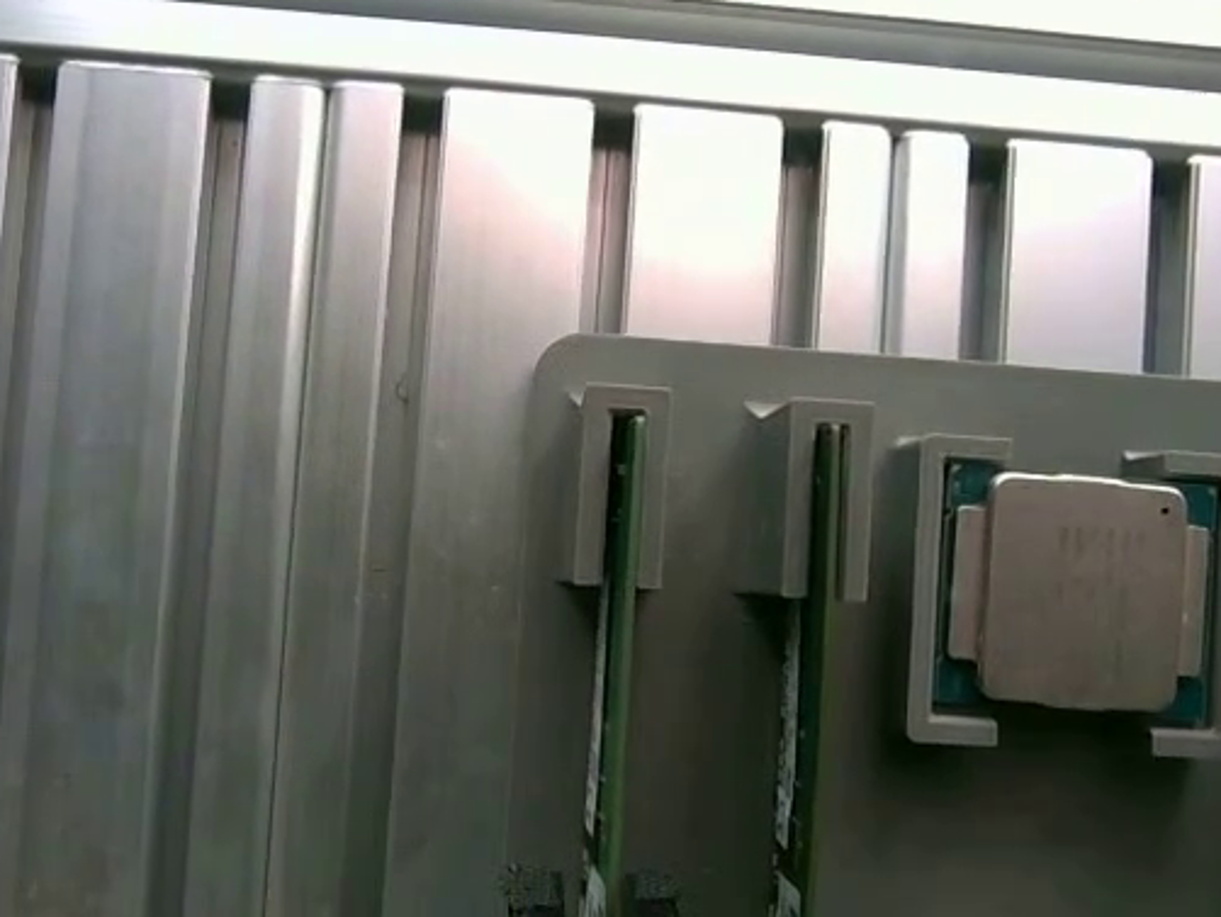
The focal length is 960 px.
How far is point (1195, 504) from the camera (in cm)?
18.1
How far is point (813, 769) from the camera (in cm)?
16.7
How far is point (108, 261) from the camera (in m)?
0.195
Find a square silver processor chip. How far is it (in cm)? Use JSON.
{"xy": [1078, 623], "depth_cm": 17.6}
